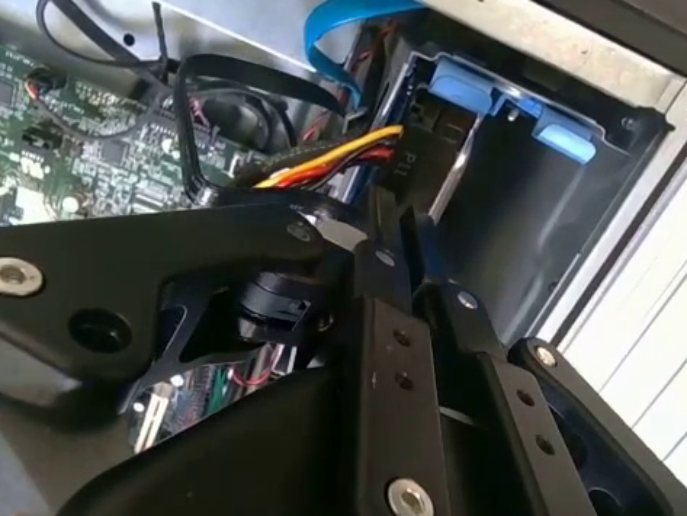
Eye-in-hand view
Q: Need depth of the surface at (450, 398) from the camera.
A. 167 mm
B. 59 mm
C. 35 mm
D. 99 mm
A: D.
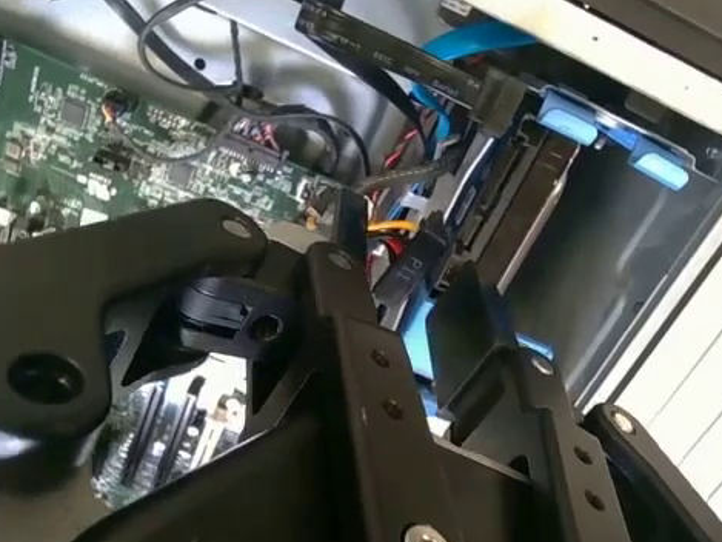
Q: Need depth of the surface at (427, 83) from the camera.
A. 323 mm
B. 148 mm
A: B.
